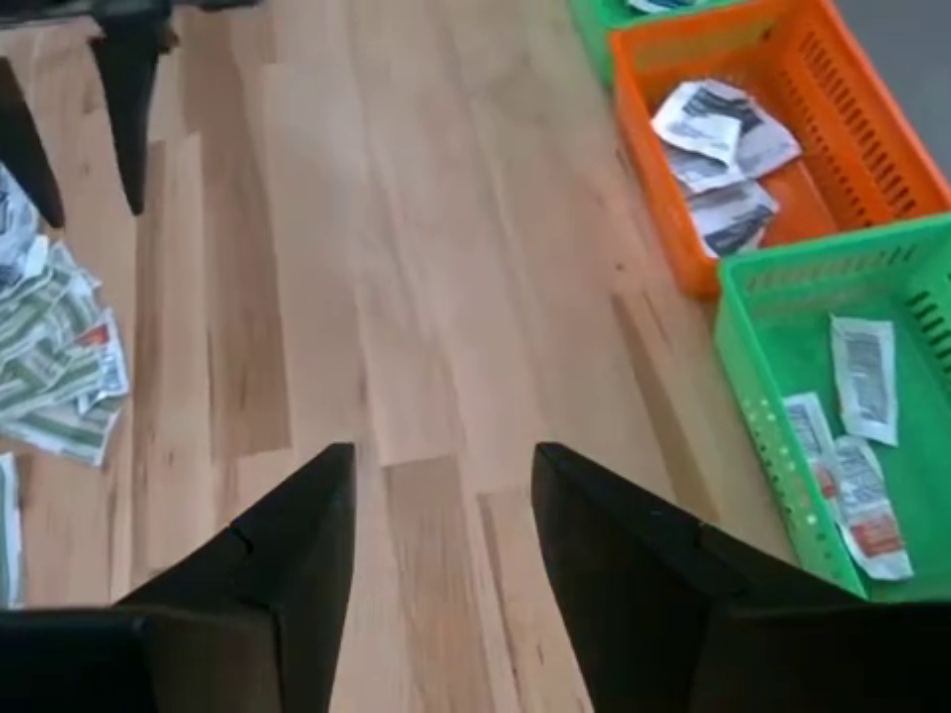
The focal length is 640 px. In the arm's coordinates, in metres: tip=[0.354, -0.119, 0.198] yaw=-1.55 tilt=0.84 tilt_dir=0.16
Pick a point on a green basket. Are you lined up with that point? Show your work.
Green basket: at (936, 327)
Spot straight below the gripper: (484, 599)
Error right in the image ≈ 0.213 m
Error up in the image ≈ 0.111 m
Image right, in the arm's axes = (cos(yaw), sin(yaw)) = (cos(-1.55), sin(-1.55)) = (0.021, -1.000)
Image up, in the arm's axes = (-sin(yaw), cos(yaw)) = (1.000, 0.021)
Move = error right * image right + error up * image up = 0.213 * (0.021, -1.000) + 0.111 * (1.000, 0.021) = (0.115, -0.211) m
Goal = tip + move = (0.354, -0.119) + (0.115, -0.211) = (0.469, -0.330) m
Distance to move = sqrt(0.115^2 + (-0.211)^2) = 0.240 m
Lined up (within 0.02 m)? 0.240 >= 0.02, so no
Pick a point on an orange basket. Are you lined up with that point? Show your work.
Orange basket: at (846, 100)
Spot straight below the gripper: (484, 599)
Error right in the image ≈ 0.199 m
Error up in the image ≈ 0.229 m
Image right, in the arm's axes = (cos(yaw), sin(yaw)) = (cos(-1.55), sin(-1.55)) = (0.021, -1.000)
Image up, in the arm's axes = (-sin(yaw), cos(yaw)) = (1.000, 0.021)
Move = error right * image right + error up * image up = 0.199 * (0.021, -1.000) + 0.229 * (1.000, 0.021) = (0.233, -0.194) m
Goal = tip + move = (0.354, -0.119) + (0.233, -0.194) = (0.587, -0.313) m
Distance to move = sqrt(0.233^2 + (-0.194)^2) = 0.303 m
Lined up (within 0.02 m)? 0.303 >= 0.02, so no
